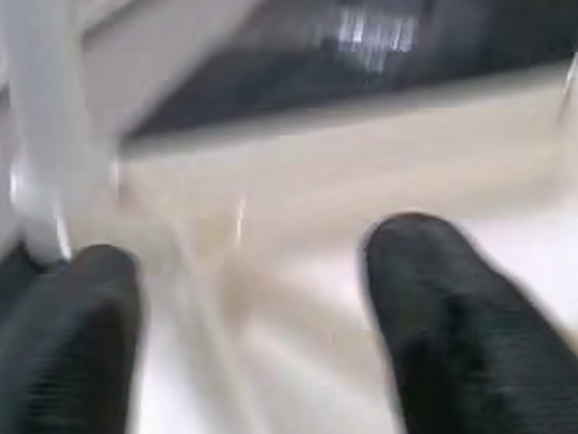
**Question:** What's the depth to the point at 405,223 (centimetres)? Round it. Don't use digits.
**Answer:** ten centimetres

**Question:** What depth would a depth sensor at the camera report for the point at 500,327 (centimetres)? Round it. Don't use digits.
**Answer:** seven centimetres

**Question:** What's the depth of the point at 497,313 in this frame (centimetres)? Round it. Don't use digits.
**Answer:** eight centimetres

